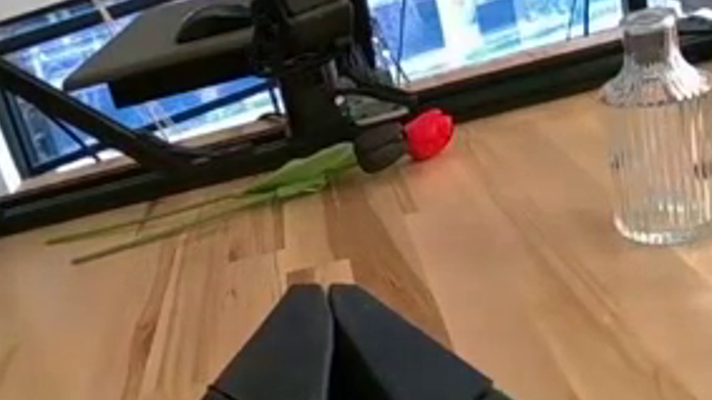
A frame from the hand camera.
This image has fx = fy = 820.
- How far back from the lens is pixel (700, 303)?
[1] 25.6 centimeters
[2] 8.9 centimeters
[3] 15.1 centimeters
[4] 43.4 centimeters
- 4
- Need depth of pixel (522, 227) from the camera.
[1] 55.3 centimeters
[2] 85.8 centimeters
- 1
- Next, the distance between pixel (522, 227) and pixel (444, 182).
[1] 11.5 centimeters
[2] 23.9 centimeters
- 1
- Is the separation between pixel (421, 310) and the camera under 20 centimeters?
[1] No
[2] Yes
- 1
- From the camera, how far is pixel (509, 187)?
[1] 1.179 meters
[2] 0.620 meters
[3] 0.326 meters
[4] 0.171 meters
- 2
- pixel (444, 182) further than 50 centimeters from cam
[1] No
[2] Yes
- 2
